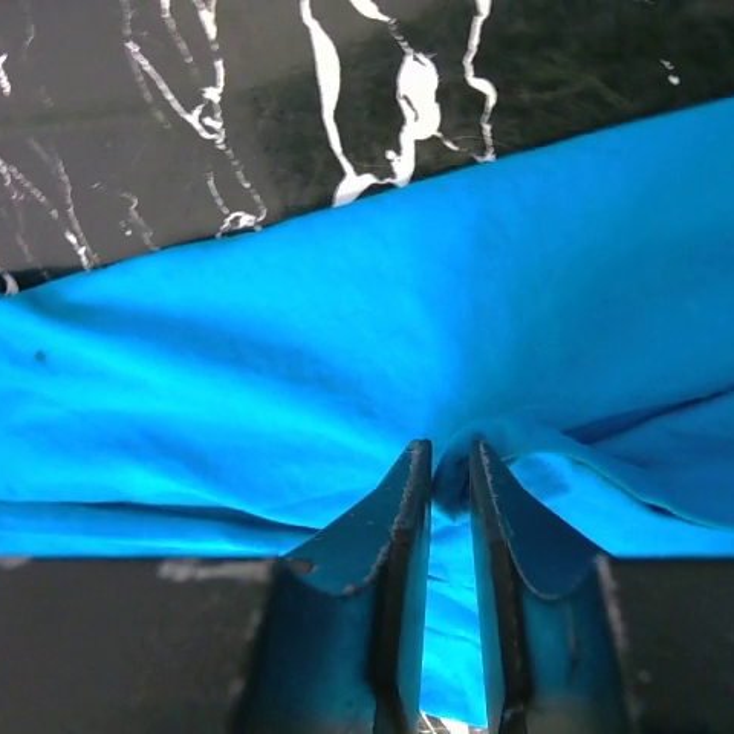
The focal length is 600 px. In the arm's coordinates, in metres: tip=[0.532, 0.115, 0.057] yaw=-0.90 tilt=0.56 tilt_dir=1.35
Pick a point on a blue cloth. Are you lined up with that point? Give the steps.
Blue cloth: pixel (682, 305)
Going straight down, the gripper lands at: (493, 390)
Error right in the picture ~ 0.048 m
Error up in the picture ~ 0.032 m
Picture right, in the arm's axes = (cos(yaw), sin(yaw)) = (cos(-0.90), sin(-0.90)) = (0.622, -0.783)
Picture up, in the arm's axes = (-sin(yaw), cos(yaw)) = (0.783, 0.622)
Move = error right * picture right + error up * picture up = 0.048 * (0.622, -0.783) + 0.032 * (0.783, 0.622) = (0.055, -0.018) m
New position = tip + move = (0.532, 0.115) + (0.055, -0.018) = (0.587, 0.097) m
Distance to move = sqrt(0.055**2 + (-0.018)**2) = 0.058 m
Lined up (within 0.02 m)? 0.058 >= 0.02, so no
